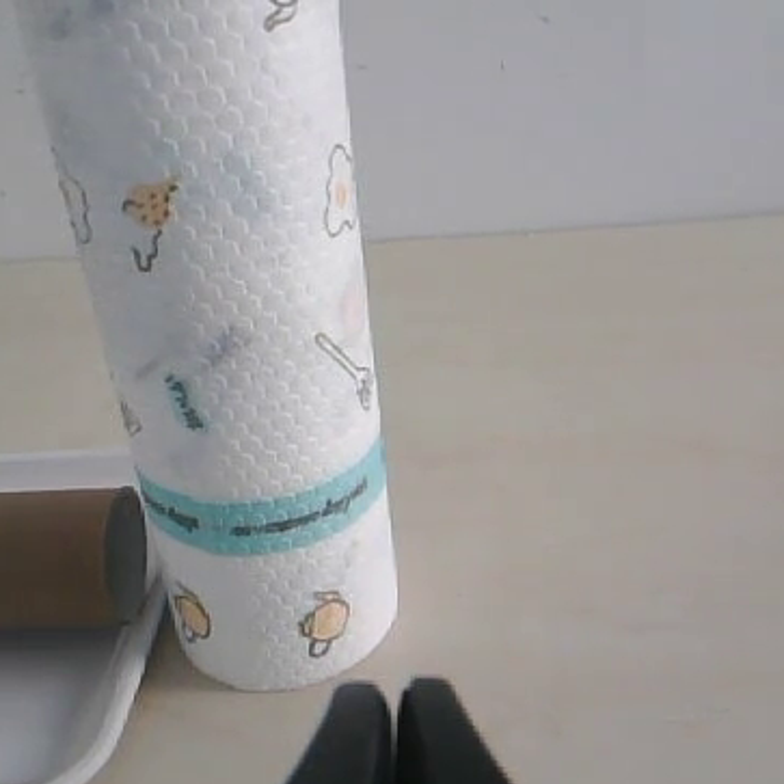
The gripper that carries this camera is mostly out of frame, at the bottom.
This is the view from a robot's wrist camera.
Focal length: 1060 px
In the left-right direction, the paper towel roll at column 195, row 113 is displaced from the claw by 47 millimetres to the left.
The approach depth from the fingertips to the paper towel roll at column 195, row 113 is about 170 millimetres.
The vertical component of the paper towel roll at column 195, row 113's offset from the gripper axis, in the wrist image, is 64 millimetres up.
